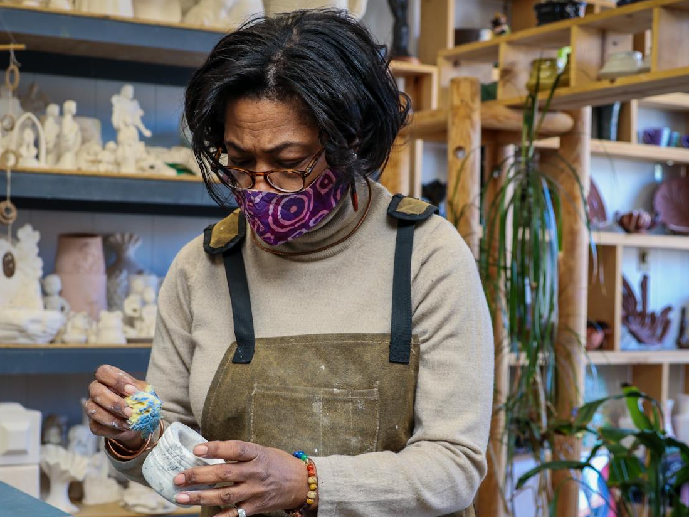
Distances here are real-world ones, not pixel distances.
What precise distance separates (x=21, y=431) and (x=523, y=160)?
5.63 feet

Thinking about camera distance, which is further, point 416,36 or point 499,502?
point 416,36

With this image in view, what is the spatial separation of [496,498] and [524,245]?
0.81 metres

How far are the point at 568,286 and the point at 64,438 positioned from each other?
1.77 meters

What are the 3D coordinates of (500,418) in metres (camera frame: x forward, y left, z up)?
(3.38, -0.47, -0.48)

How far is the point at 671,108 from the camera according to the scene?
5.75 m

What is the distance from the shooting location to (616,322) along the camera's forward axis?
517 centimetres

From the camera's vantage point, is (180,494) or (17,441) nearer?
(180,494)

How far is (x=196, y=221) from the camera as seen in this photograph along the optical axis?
4.34 m

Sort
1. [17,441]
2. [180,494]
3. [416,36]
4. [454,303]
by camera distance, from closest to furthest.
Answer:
[180,494], [454,303], [17,441], [416,36]

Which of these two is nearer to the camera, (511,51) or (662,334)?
(511,51)

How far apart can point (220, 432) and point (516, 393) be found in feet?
5.89

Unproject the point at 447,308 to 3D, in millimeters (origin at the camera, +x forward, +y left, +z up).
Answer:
(1589, -144, -70)

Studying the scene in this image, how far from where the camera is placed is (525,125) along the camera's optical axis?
11.0ft

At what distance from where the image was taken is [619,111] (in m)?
5.41

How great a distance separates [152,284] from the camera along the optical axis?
3861 millimetres

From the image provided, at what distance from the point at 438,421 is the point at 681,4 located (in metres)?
1.97

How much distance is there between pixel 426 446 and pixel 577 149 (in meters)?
2.58

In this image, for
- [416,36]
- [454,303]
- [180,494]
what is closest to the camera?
[180,494]

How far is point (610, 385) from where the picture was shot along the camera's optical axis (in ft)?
17.9

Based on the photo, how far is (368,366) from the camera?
5.26 feet

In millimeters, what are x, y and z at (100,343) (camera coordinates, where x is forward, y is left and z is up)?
(3577, 780, -271)

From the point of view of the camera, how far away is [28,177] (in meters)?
3.40
